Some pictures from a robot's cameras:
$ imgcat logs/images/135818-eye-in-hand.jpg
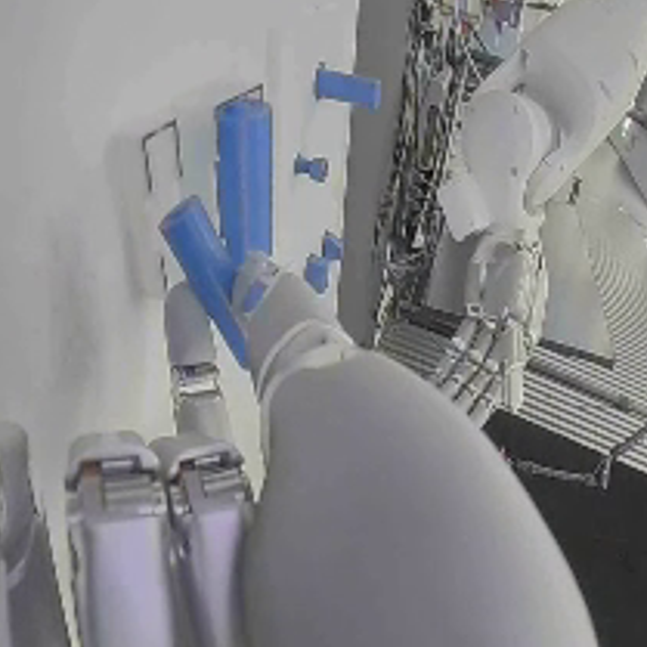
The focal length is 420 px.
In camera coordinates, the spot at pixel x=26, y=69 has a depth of 3.7 inches.
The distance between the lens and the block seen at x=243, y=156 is 6.8 inches.
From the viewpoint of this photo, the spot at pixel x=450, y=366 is 16.4 inches away.
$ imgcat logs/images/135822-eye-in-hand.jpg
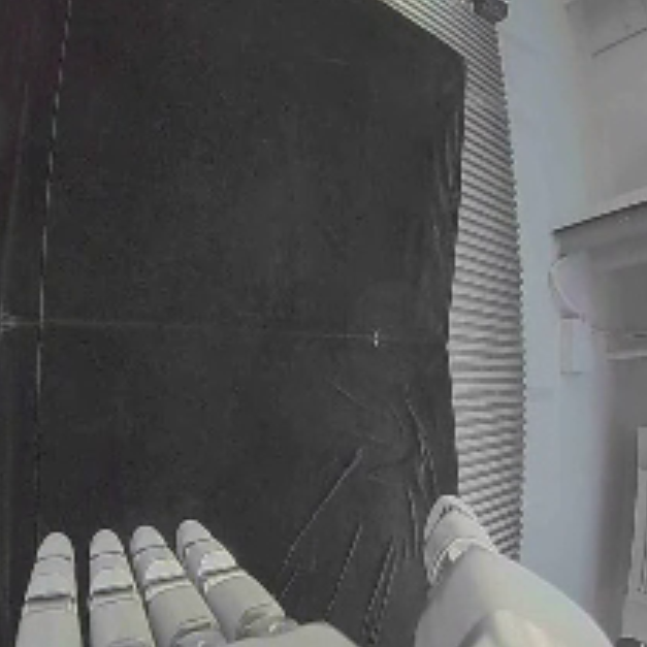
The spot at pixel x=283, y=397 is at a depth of 39.4 inches.
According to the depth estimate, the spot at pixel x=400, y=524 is 45.5 inches from the camera.
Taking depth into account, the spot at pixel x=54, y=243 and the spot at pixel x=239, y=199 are 16.5 inches apart.
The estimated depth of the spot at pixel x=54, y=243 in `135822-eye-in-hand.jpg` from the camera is 29.0 inches.
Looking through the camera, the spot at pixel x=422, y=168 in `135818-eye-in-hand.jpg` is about 29.6 inches away.
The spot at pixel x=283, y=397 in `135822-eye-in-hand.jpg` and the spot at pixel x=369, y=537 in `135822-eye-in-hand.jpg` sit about 16.3 inches from each other.
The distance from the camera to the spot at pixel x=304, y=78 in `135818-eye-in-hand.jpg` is 10.6 inches.
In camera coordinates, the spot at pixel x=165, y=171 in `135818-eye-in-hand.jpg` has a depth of 6.4 inches.
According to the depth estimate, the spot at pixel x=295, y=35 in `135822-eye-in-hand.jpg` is 40.0 inches from the camera.
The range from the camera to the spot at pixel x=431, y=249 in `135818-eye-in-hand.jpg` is 33.7 inches.
